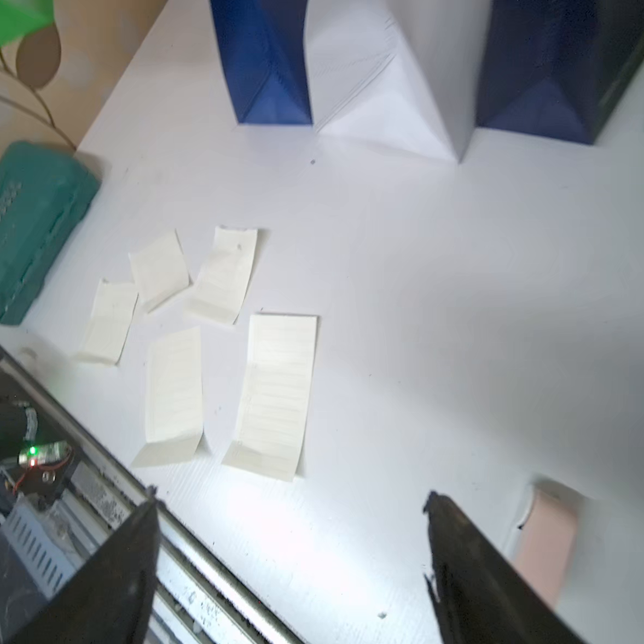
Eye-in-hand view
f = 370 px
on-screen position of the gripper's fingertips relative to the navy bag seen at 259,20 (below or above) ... Below.
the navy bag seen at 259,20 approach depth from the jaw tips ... 0.370 m.
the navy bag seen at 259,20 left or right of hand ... Left.
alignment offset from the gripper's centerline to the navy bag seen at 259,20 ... Left: 0.031 m, up: 0.165 m.
